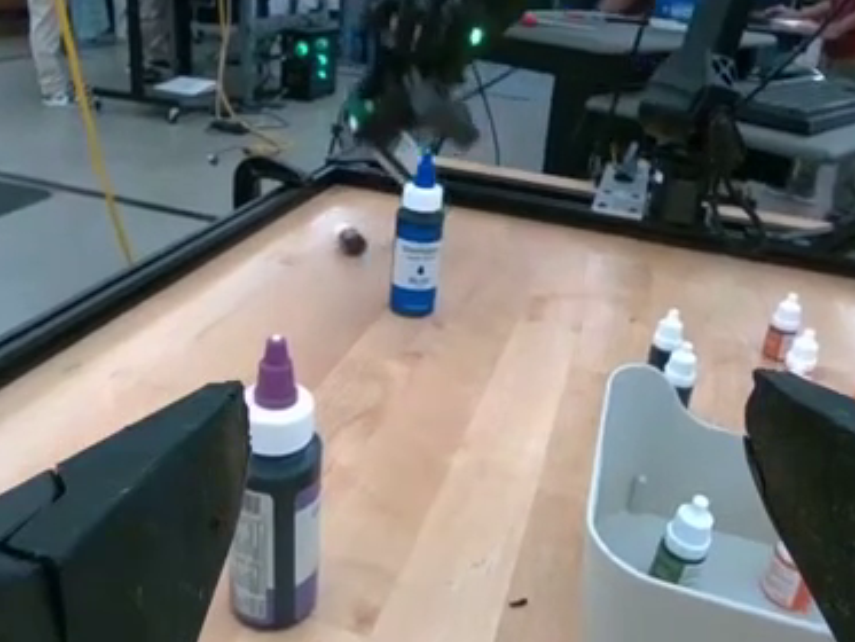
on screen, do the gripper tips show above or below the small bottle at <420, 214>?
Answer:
below
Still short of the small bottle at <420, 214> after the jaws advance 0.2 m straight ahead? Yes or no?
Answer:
yes
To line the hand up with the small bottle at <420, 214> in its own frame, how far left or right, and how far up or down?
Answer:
0.013 m to the left; 0.082 m down
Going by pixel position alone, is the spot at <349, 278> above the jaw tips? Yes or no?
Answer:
yes
